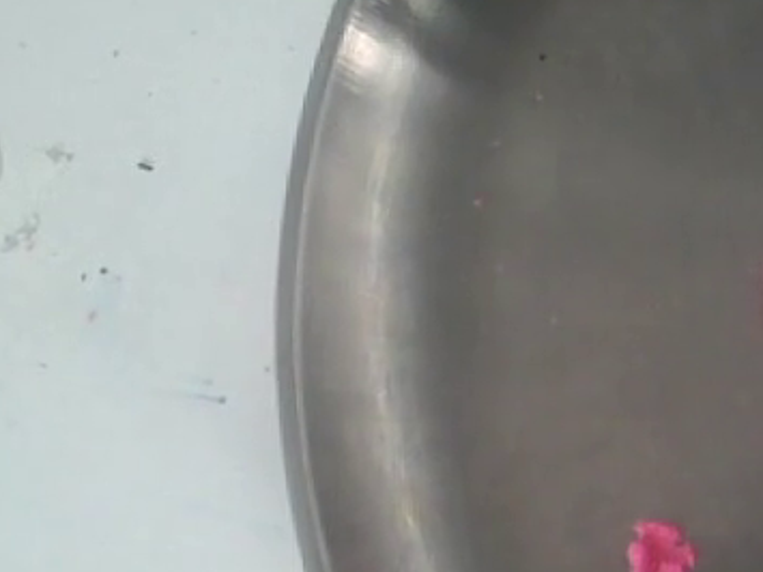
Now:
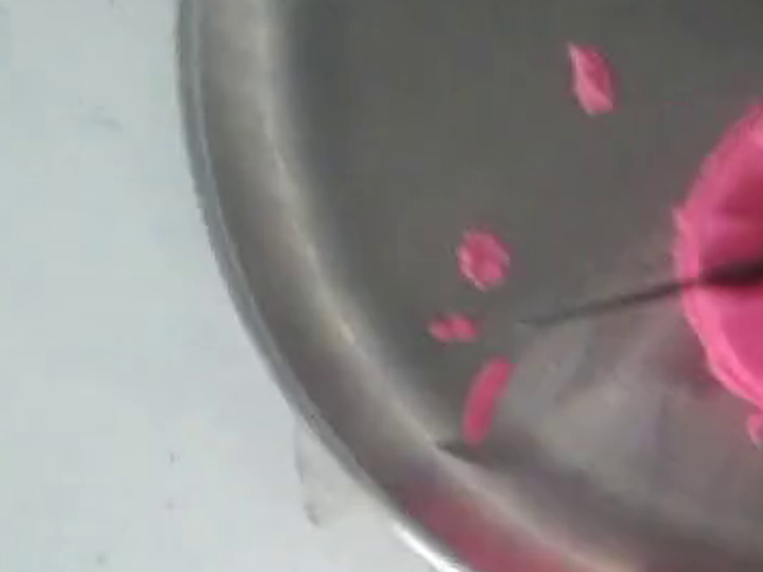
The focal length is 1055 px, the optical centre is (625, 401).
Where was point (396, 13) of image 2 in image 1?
[549, 248]
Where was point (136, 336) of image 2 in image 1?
out of view
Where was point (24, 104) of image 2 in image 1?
[138, 389]
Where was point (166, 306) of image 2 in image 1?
out of view
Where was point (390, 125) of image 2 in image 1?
[537, 385]
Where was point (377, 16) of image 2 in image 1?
[525, 252]
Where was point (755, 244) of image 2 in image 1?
out of view
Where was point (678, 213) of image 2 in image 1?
out of view
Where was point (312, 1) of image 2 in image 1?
[446, 240]
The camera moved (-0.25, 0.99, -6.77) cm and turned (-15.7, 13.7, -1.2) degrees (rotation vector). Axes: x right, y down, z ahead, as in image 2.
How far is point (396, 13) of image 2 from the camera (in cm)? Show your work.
Same point in image 1: (549, 248)
Lens distortion: small
Without the rotation = (549, 248) rotated by (15.7, -13.7, 1.2) degrees = (273, -90)
Shift in x = 273 - 396 = -123 px
Pixels from centre = 273 - 625 = -352 px
Depth = (focal length · move right - pixels from centre · move ahead) / shift = (1055 · (-0.25) - (-352) · (-6.77)) / (-123) = (-263.75 - 2383.04) / (-123) = -2646.79 / (-123) = 21.5 cm
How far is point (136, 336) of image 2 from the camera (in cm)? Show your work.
Same point in image 1: out of view, so can't triangulate
Depth by eye ≈ 22.5 cm
